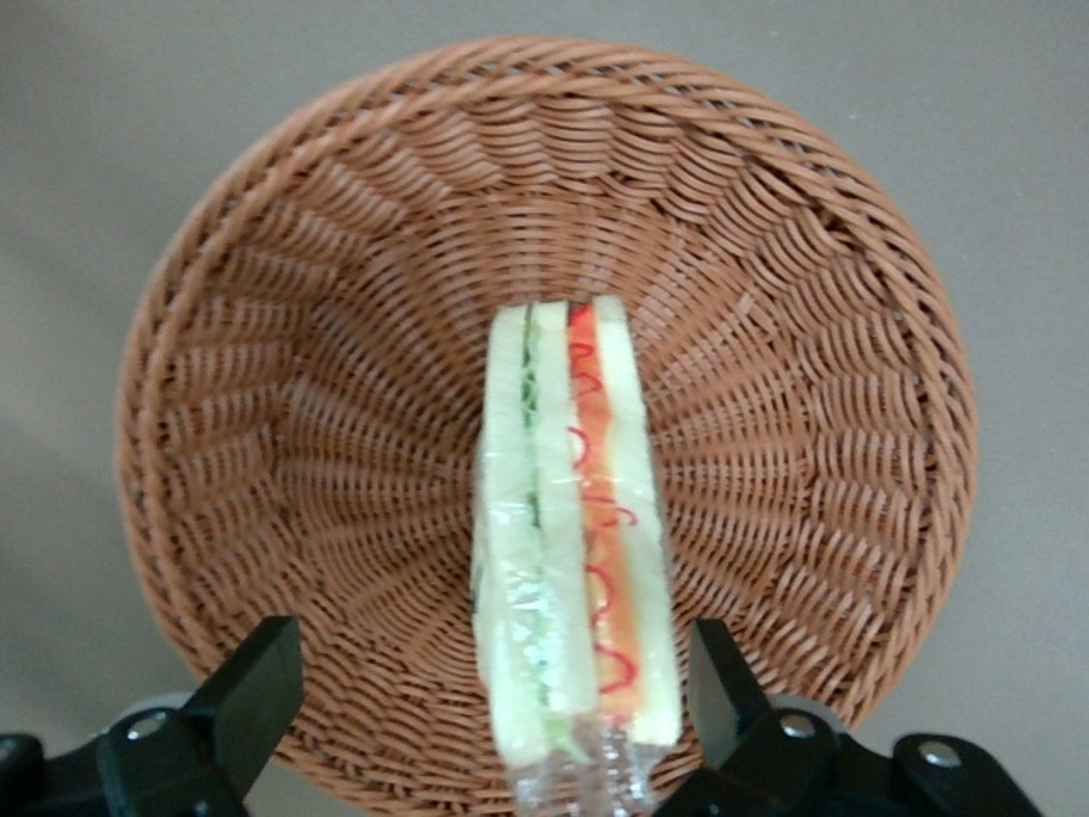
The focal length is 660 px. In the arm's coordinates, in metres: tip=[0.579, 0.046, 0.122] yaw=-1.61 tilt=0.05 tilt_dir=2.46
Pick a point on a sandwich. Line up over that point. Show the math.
Sandwich: pixel (569, 530)
Where the gripper would land: (504, 604)
Offset right in the picture ≈ 0.017 m
Offset up in the picture ≈ 0.015 m
Picture right, in the arm's axes = (cos(yaw), sin(yaw)) = (cos(-1.61), sin(-1.61)) = (-0.039, -0.999)
Picture up, in the arm's axes = (-sin(yaw), cos(yaw)) = (0.999, -0.039)
Move = offset right · picture right + offset up · picture up = 0.017 · (-0.039, -0.999) + 0.015 · (0.999, -0.039) = (0.014, -0.018) m
Goal = tip + move = (0.579, 0.046) + (0.014, -0.018) = (0.593, 0.028) m
Length of the move = √(0.014² + (-0.018)²) = 0.023 m
Already lined up (within 0.02 m)? 0.023 ≥ 0.02, so no
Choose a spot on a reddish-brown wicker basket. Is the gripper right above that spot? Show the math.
Reddish-brown wicker basket: pixel (307, 341)
Where the gripper would land: (504, 604)
Offset right in the picture ≈ -0.085 m
Offset up in the picture ≈ 0.062 m
Picture right, in the arm's axes = (cos(yaw), sin(yaw)) = (cos(-1.61), sin(-1.61)) = (-0.039, -0.999)
Picture up, in the arm's axes = (-sin(yaw), cos(yaw)) = (0.999, -0.039)
Move = offset right · picture right + offset up · picture up = -0.085 · (-0.039, -0.999) + 0.062 · (0.999, -0.039) = (0.065, 0.082) m
Goal = tip + move = (0.579, 0.046) + (0.065, 0.082) = (0.644, 0.128) m
Length of the move = √(0.065² + 0.082²) = 0.105 m
Lined up (within 0.02 m)? 0.105 ≥ 0.02, so no
